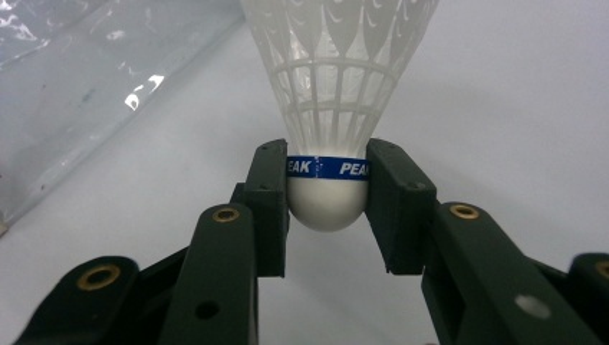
The nearer to the camera, of the spot at (523, 190) and the spot at (127, 35), is the spot at (523, 190).
The distance between the camera and the spot at (98, 124) comes out to 0.19 metres.
Of the spot at (342, 75) and the spot at (94, 203), the one nearer the lens is the spot at (342, 75).
Looking at the spot at (25, 292) and the spot at (43, 117), the camera sits closer to the spot at (25, 292).
